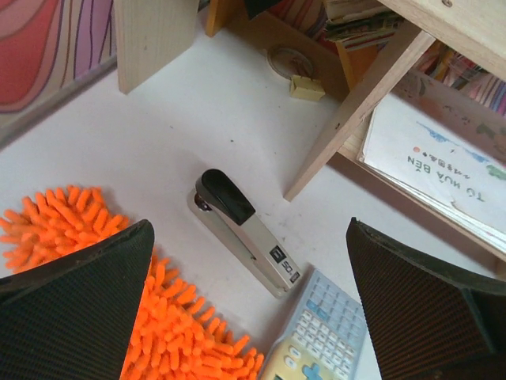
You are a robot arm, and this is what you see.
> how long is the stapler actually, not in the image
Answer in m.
0.143 meters
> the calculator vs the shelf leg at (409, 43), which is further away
the calculator
